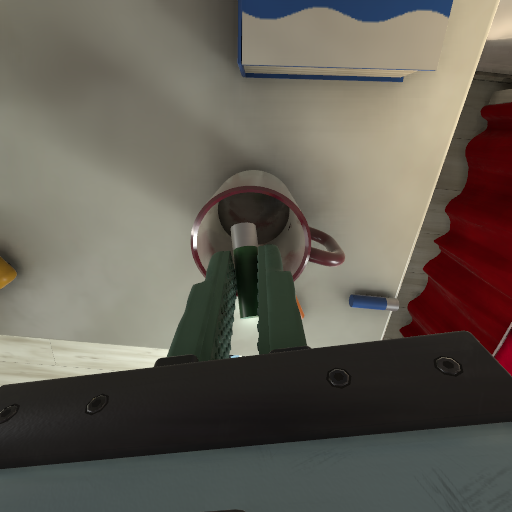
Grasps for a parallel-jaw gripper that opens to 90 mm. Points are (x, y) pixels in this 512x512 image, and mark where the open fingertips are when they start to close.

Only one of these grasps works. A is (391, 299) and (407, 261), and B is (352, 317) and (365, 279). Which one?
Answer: B

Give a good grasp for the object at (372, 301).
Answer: [[368, 314], [376, 286]]

